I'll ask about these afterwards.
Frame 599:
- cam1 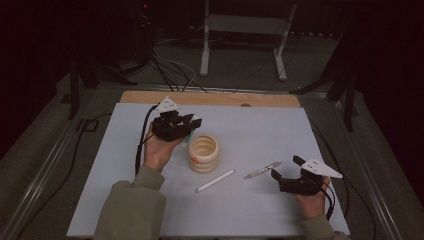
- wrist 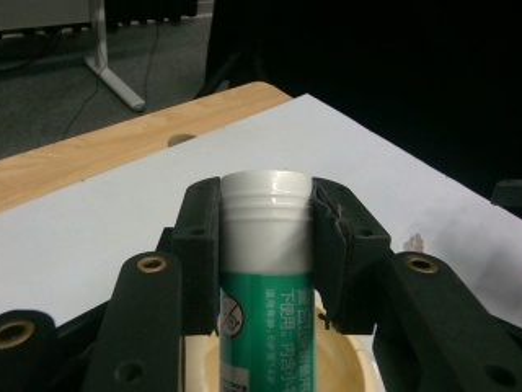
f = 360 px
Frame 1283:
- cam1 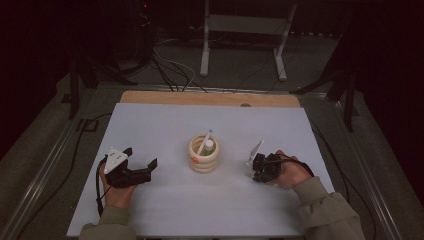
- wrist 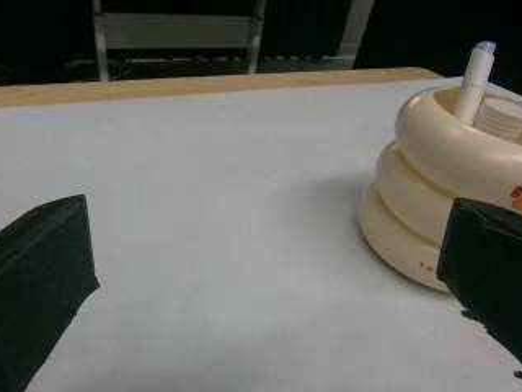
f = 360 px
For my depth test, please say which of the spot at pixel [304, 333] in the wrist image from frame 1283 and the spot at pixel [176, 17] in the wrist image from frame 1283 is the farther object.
The spot at pixel [176, 17] in the wrist image from frame 1283 is the more distant one.
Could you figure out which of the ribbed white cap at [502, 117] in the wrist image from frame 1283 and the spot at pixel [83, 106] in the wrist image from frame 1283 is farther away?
It's the spot at pixel [83, 106] in the wrist image from frame 1283.
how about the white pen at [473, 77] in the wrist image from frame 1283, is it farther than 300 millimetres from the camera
nope
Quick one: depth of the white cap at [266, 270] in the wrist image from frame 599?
Maybe 89 millimetres.
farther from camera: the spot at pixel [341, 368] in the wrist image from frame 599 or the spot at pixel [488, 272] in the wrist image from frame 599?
The spot at pixel [488, 272] in the wrist image from frame 599 is farther.
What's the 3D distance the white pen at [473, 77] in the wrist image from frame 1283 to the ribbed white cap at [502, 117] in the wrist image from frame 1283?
31 millimetres
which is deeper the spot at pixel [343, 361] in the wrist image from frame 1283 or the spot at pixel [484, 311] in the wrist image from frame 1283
The spot at pixel [343, 361] in the wrist image from frame 1283 is deeper.
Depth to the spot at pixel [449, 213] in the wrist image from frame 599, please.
Its depth is about 457 millimetres.
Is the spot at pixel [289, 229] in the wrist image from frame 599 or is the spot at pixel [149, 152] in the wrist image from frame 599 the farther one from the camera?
The spot at pixel [149, 152] in the wrist image from frame 599 is more distant.
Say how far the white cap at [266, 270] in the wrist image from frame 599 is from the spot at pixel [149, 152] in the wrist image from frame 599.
Approximately 384 millimetres.
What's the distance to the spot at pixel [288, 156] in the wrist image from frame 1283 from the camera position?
Estimated at 324 millimetres.
